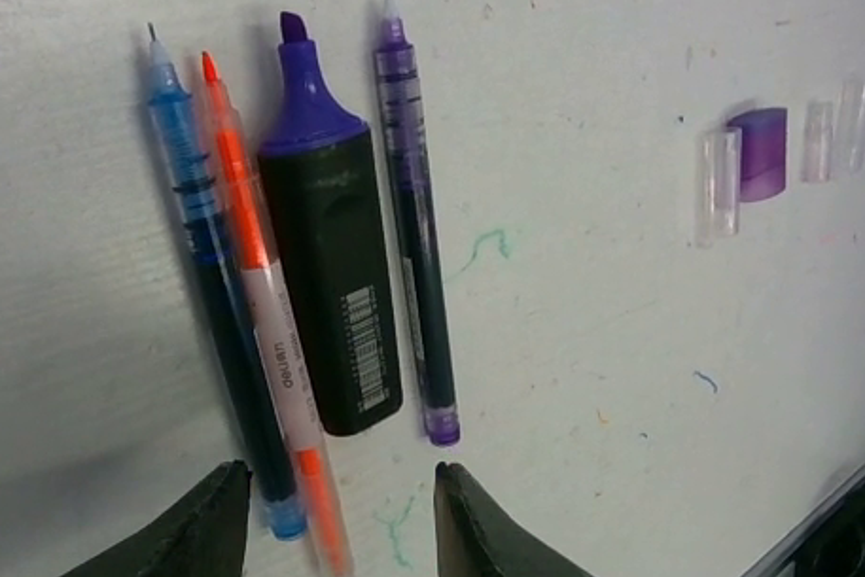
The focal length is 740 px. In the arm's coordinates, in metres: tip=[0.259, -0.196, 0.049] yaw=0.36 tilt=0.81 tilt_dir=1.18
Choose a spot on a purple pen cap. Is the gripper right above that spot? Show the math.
Purple pen cap: at (765, 125)
Going straight down, the gripper lands at: (266, 416)
Offset right in the picture ~ 0.207 m
Offset up in the picture ~ 0.071 m
Picture right, in the arm's axes = (cos(yaw), sin(yaw)) = (cos(0.36), sin(0.36)) = (0.936, 0.352)
Picture up, in the arm's axes = (-sin(yaw), cos(yaw)) = (-0.352, 0.936)
Move = offset right * picture right + offset up * picture up = 0.207 * (0.936, 0.352) + 0.071 * (-0.352, 0.936) = (0.169, 0.139) m
Goal = tip + move = (0.259, -0.196) + (0.169, 0.139) = (0.428, -0.057) m
Distance to move = sqrt(0.169**2 + 0.139**2) = 0.219 m
Lined up (within 0.02 m)? 0.219 >= 0.02, so no
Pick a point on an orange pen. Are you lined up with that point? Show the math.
Orange pen: at (264, 286)
Going straight down, the gripper lands at: (266, 416)
Offset right in the picture ~ -0.001 m
Offset up in the picture ~ 0.032 m
Picture right, in the arm's axes = (cos(yaw), sin(yaw)) = (cos(0.36), sin(0.36)) = (0.936, 0.352)
Picture up, in the arm's axes = (-sin(yaw), cos(yaw)) = (-0.352, 0.936)
Move = offset right * picture right + offset up * picture up = -0.001 * (0.936, 0.352) + 0.032 * (-0.352, 0.936) = (-0.012, 0.030) m
Goal = tip + move = (0.259, -0.196) + (-0.012, 0.030) = (0.247, -0.166) m
Distance to move = sqrt((-0.012)**2 + 0.030**2) = 0.032 m
Lined up (within 0.02 m)? 0.032 >= 0.02, so no
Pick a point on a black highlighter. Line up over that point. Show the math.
Black highlighter: at (315, 156)
Going straight down, the gripper lands at: (266, 416)
Offset right in the picture ~ 0.009 m
Offset up in the picture ~ 0.061 m
Picture right, in the arm's axes = (cos(yaw), sin(yaw)) = (cos(0.36), sin(0.36)) = (0.936, 0.352)
Picture up, in the arm's axes = (-sin(yaw), cos(yaw)) = (-0.352, 0.936)
Move = offset right * picture right + offset up * picture up = 0.009 * (0.936, 0.352) + 0.061 * (-0.352, 0.936) = (-0.013, 0.060) m
Goal = tip + move = (0.259, -0.196) + (-0.013, 0.060) = (0.246, -0.136) m
Distance to move = sqrt((-0.013)**2 + 0.060**2) = 0.061 m
Already lined up (within 0.02 m)? 0.061 >= 0.02, so no
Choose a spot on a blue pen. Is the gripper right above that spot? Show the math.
Blue pen: at (194, 182)
Going straight down, the gripper lands at: (266, 416)
Offset right in the picture ~ -0.015 m
Offset up in the picture ~ 0.056 m
Picture right, in the arm's axes = (cos(yaw), sin(yaw)) = (cos(0.36), sin(0.36)) = (0.936, 0.352)
Picture up, in the arm's axes = (-sin(yaw), cos(yaw)) = (-0.352, 0.936)
Move = offset right * picture right + offset up * picture up = -0.015 * (0.936, 0.352) + 0.056 * (-0.352, 0.936) = (-0.034, 0.047) m
Goal = tip + move = (0.259, -0.196) + (-0.034, 0.047) = (0.225, -0.149) m
Distance to move = sqrt((-0.034)**2 + 0.047**2) = 0.058 m
Lined up (within 0.02 m)? 0.058 >= 0.02, so no
